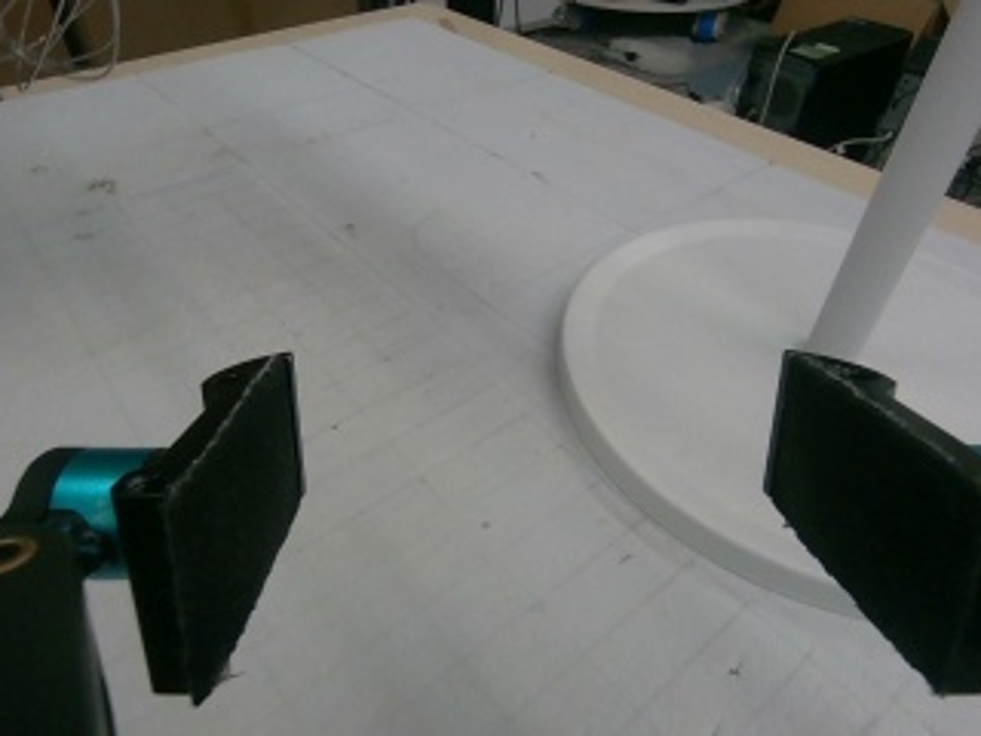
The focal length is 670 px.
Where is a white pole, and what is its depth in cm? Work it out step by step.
Location: (887, 222)
Edges: (892, 157), (946, 185)
Apparent span = sqrt((946 - 892)^2 + (185 - 157)^2) = 61 px
Actual span: about 1.8 cm
Depth = focal length * actual span / apparent span = 670 * 1.8 / 61 = 19.8 cm
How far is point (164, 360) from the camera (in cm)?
27.4
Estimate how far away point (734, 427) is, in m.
0.23
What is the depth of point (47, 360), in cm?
27.4
